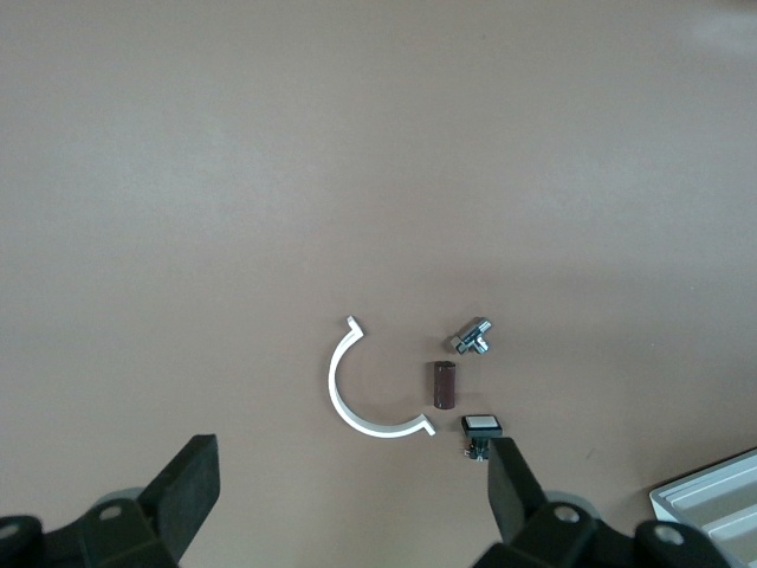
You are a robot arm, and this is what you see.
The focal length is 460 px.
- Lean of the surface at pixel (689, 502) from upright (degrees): 79
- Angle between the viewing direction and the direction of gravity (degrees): 8
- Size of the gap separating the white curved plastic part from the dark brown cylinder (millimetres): 21
